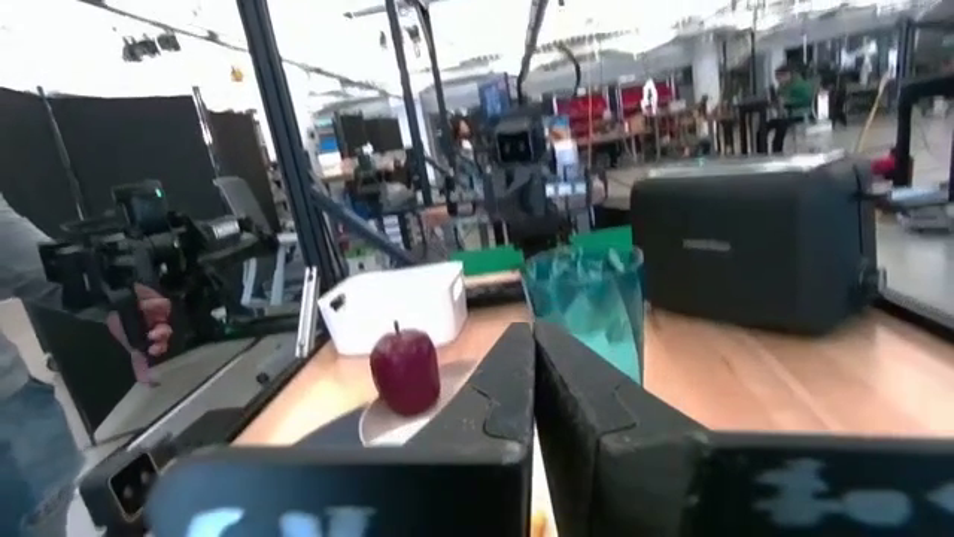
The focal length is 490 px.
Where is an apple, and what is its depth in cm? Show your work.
Location: (403, 370)
Edge pixels: (372, 373), (437, 365)
Size in the image = √((437 − 372)² + (373 − 365)²) = 65 px
Physical size ≈ 6.5 cm
Depth = focal length × physical size / size in the image = 490 × 6.5 / 65 = 49.0 cm
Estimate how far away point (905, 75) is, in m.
3.281
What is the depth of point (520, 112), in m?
0.631
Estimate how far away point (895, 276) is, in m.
2.624
